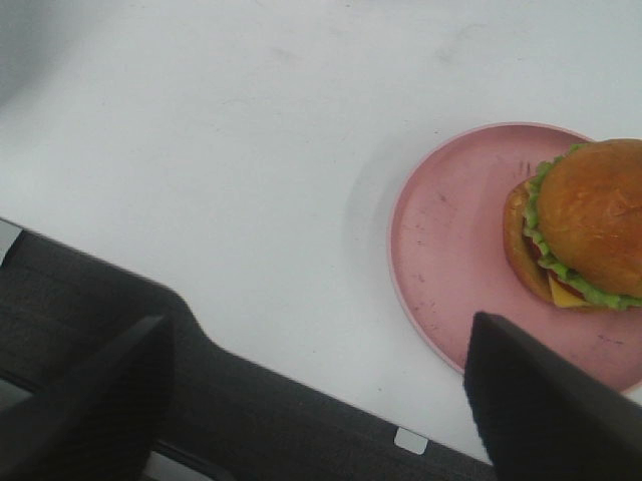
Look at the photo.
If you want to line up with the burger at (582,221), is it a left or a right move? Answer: Right, that's it.
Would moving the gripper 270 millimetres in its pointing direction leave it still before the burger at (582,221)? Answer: no
